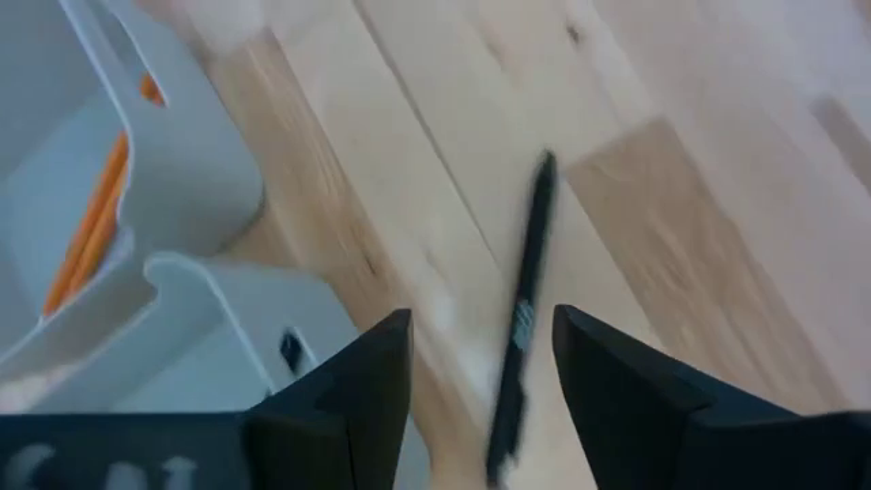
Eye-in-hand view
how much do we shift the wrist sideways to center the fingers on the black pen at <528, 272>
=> 1.1 inches right
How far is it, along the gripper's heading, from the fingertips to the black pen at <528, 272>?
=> ~3.0 inches
